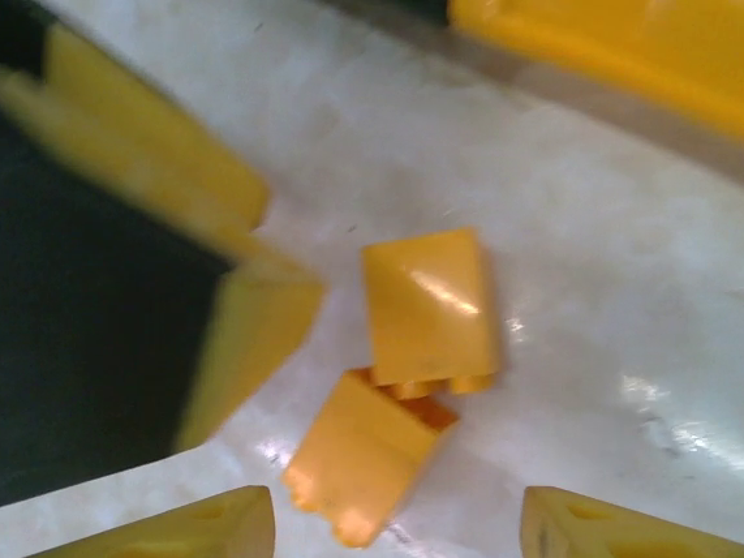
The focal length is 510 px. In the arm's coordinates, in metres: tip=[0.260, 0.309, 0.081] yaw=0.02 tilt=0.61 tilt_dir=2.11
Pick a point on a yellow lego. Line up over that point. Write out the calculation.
Yellow lego: at (370, 443)
Spot straight below the gripper: (471, 446)
Error right in the picture ≈ -0.021 m
Error up in the picture ≈ 0.004 m
Picture right, in the arm's axes = (cos(yaw), sin(yaw)) = (cos(0.02), sin(0.02)) = (1.000, 0.020)
Picture up, in the arm's axes = (-sin(yaw), cos(yaw)) = (-0.020, 1.000)
Move = error right * picture right + error up * picture up = -0.021 * (1.000, 0.020) + 0.004 * (-0.020, 1.000) = (-0.021, 0.004) m
Goal = tip + move = (0.260, 0.309) + (-0.021, 0.004) = (0.239, 0.313) m
Length of the move = sqrt((-0.021)^2 + 0.004^2) = 0.021 m
Already lined up (within 0.02 m)? 0.021 >= 0.02, so no
